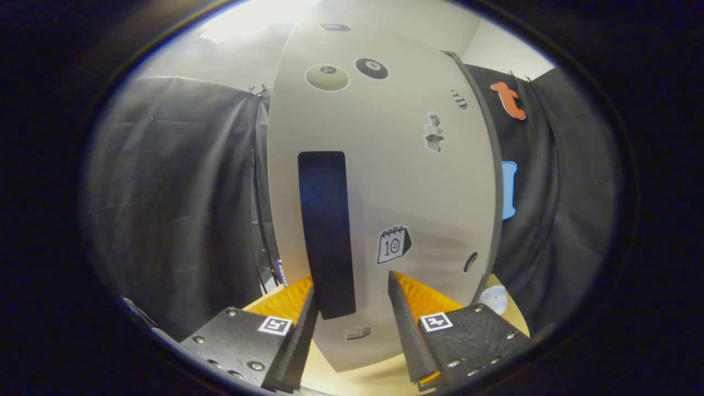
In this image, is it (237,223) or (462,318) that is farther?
(237,223)

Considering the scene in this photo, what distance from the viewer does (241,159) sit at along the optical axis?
0.68 meters

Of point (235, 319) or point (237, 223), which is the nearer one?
point (235, 319)

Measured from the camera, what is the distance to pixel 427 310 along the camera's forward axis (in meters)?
0.08

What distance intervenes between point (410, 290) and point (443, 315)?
0.04 meters

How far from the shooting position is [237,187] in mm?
687

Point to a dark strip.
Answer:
[499, 192]

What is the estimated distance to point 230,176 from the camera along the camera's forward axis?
64.8 centimetres

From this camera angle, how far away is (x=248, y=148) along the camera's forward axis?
0.71 metres

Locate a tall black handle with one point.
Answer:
(325,220)

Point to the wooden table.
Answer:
(374, 379)

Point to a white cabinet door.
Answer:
(407, 181)

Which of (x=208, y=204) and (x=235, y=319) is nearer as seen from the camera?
(x=235, y=319)

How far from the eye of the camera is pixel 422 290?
0.352 feet

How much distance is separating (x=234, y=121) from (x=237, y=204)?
18.25 inches

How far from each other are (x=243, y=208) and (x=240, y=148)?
1.062 ft

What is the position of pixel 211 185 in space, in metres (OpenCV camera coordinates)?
(-0.615, -0.095, 0.574)

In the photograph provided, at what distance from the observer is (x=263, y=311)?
0.08 metres

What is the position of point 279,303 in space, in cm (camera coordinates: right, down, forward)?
(-4.9, 7.1, 8.9)

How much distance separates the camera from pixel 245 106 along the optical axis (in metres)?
0.65

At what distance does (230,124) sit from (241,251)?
696 millimetres
